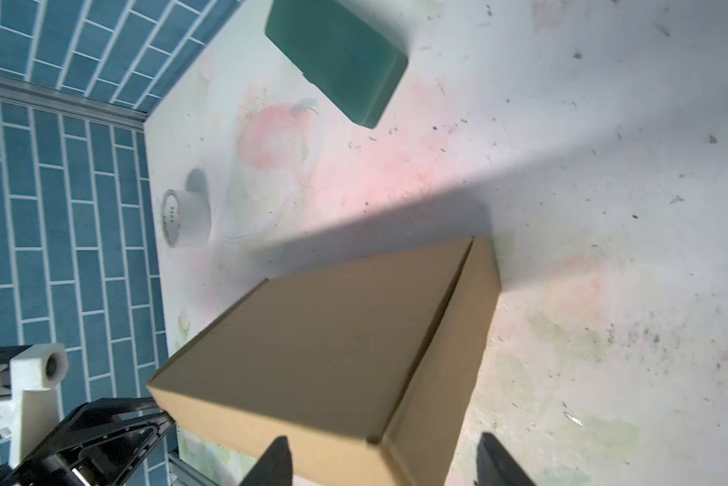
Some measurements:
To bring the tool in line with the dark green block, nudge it left.
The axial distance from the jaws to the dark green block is 29.1 centimetres.
